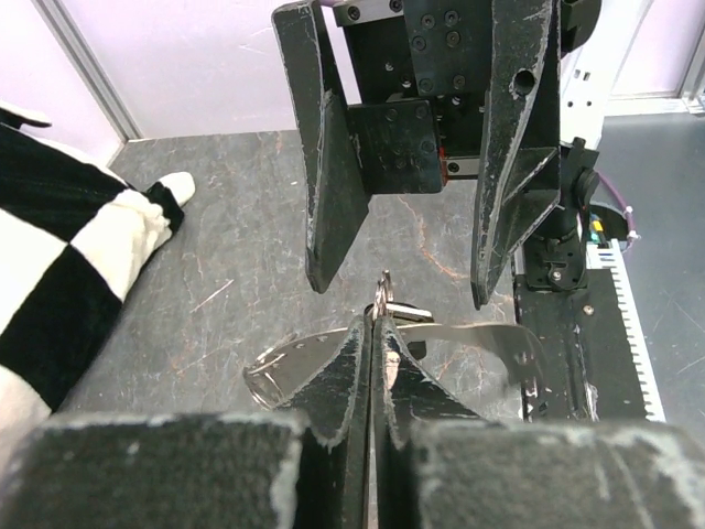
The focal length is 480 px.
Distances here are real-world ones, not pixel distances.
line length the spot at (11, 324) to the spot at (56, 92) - 51.7 centimeters
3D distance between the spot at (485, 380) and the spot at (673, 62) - 60.4 centimeters
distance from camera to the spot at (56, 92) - 83.0 centimeters
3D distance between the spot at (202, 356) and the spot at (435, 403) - 54.8 centimeters
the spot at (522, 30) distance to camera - 16.0 centimeters
